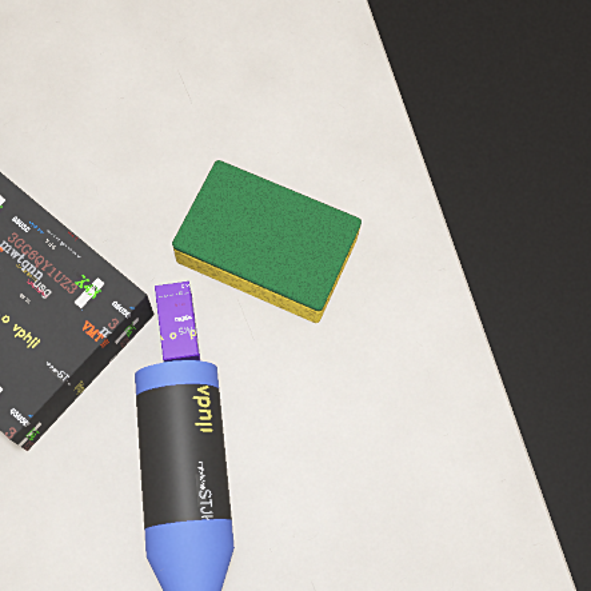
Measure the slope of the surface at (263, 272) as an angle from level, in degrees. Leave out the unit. 0
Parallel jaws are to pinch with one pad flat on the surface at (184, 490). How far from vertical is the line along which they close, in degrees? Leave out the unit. 3
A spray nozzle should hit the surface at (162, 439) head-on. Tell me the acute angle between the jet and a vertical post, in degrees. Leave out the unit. 23
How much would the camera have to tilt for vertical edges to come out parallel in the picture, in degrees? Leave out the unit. 71
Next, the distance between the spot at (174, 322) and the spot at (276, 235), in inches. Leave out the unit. 3.6
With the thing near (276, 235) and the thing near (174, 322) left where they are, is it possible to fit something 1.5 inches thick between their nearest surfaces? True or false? false
